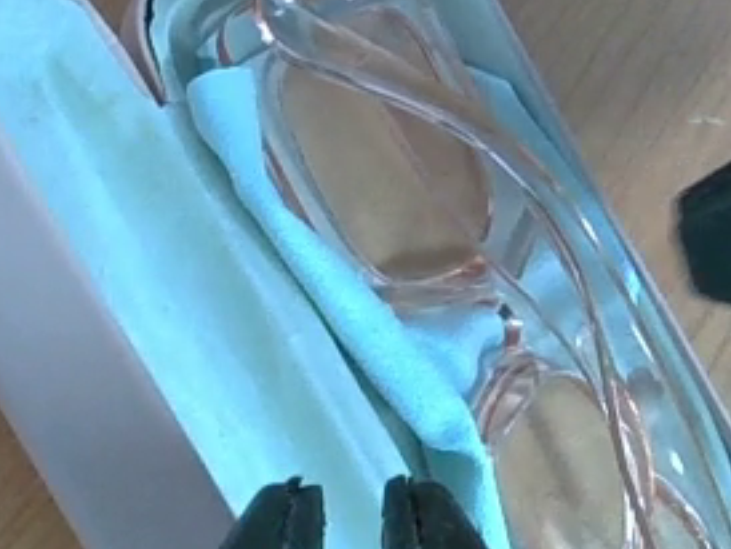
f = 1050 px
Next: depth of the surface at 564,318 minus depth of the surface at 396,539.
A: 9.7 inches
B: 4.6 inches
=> B
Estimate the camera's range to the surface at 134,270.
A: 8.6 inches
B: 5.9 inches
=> B
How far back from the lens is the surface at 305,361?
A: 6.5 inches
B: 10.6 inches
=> A
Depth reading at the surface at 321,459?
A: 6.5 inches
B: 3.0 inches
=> A
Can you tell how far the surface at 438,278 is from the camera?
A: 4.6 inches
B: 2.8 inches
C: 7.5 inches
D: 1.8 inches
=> C
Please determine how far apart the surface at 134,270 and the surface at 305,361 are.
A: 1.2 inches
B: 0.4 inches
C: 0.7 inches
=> A
